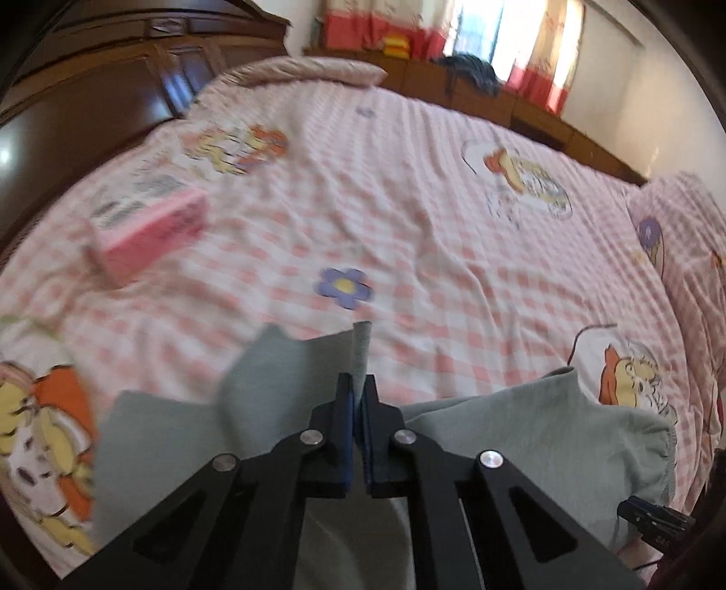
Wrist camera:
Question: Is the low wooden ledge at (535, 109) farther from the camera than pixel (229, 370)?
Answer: yes

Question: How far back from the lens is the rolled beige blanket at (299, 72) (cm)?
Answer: 61.0 centimetres

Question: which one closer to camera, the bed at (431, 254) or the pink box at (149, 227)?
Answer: the pink box

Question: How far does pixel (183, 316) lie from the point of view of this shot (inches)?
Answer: 8.2 inches

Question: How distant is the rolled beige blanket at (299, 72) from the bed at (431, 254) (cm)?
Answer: 77.7 centimetres

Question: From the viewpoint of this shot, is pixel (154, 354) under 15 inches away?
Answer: yes

